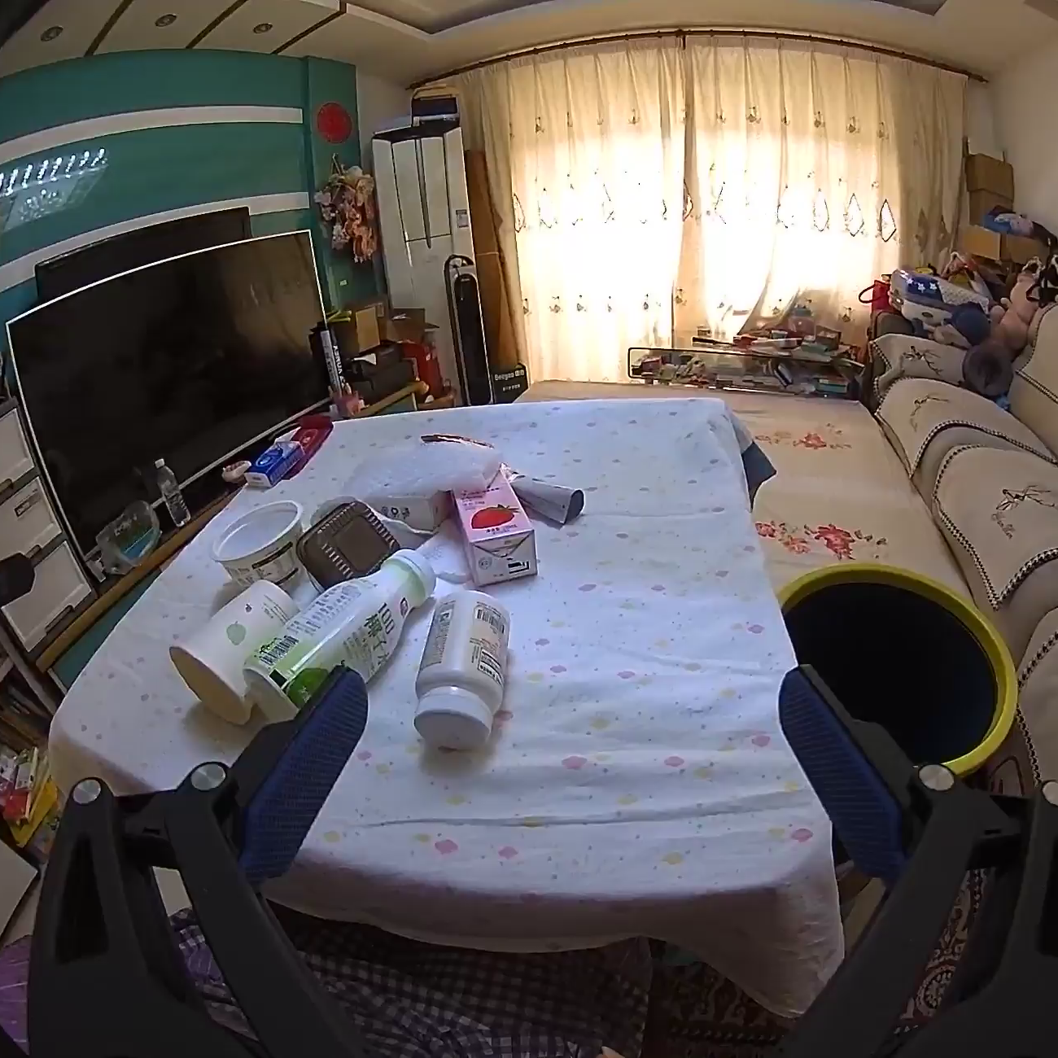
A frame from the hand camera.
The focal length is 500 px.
What does the pink strawberry carton measure across? (Unit: metres) Answer in JSON. -> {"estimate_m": 0.049}
Give your best guess for how wide the white supplement bottle at (465, 655) is. (Unit: metres) Answer in JSON. -> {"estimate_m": 0.044}
The paper cup at (207, 659) is how far from the camera? (Unit: metres) Answer in JSON. -> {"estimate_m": 0.232}
Say the depth of the pink strawberry carton. (Unit: metres) Answer in JSON. -> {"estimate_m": 0.360}
